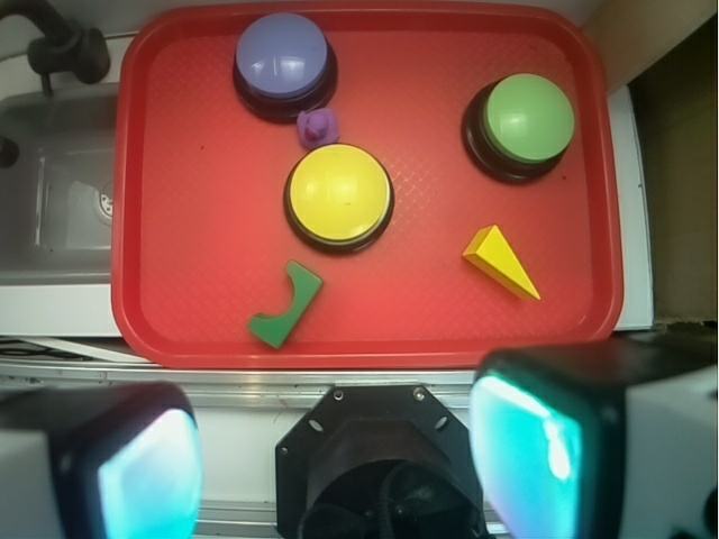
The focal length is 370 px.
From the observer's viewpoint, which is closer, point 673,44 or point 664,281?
point 673,44

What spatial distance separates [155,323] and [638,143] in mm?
447

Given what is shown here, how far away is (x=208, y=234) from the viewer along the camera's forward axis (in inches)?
11.80

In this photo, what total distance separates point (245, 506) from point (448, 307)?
0.746ft

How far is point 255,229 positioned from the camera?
0.985 feet

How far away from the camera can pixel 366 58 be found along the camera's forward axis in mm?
311

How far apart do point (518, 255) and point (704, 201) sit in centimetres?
14.8

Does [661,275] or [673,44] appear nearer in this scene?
[673,44]

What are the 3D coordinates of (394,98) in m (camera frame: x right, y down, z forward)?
(0.045, -0.149, 0.309)

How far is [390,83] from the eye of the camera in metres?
0.310

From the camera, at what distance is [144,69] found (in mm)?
307

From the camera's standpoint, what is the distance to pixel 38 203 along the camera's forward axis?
0.314m

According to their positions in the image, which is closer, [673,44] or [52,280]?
[673,44]

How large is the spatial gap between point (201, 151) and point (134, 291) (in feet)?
0.420

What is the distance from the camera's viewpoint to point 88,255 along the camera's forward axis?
31.1 cm

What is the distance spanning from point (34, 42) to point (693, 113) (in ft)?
1.845

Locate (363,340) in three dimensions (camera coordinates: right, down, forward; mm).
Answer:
(17, 53, 296)

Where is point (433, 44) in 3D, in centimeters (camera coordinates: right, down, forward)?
(8.0, -20.1, 31.3)

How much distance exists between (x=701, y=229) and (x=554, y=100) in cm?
15.4

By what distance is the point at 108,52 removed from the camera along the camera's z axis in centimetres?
31.4

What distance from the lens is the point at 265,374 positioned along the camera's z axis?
0.292 metres
